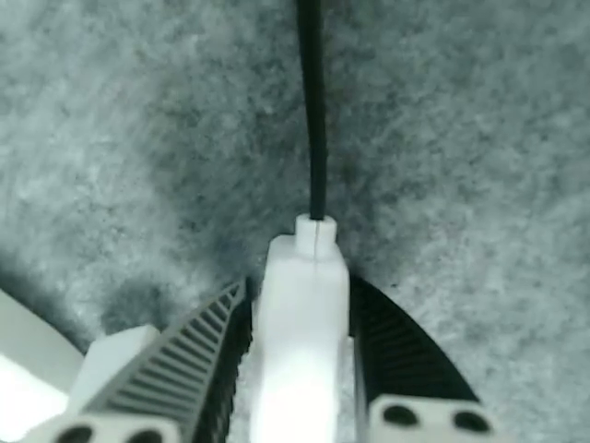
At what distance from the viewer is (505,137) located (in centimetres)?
10.4

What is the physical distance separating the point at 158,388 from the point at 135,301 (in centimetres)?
4.0

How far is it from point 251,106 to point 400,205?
4.6cm

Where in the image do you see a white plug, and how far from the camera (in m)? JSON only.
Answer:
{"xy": [304, 304], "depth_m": 0.104}

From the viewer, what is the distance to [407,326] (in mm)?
100

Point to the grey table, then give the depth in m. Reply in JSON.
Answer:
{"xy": [479, 138], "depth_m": 0.104}

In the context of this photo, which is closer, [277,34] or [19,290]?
[277,34]

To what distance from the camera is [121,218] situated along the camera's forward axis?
107mm

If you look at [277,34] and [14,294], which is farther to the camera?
[14,294]

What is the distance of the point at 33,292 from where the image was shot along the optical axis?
114 millimetres

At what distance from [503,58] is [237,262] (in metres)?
0.08

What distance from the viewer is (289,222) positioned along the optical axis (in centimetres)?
11.0

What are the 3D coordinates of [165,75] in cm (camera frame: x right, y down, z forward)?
(-2.8, -3.3, 9.3)

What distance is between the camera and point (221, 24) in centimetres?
9.0

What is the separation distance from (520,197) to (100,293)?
11.7 cm

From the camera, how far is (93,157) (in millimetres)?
100

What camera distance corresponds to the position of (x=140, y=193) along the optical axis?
0.10 m

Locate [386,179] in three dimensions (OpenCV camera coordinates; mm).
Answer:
(24, -11, 107)
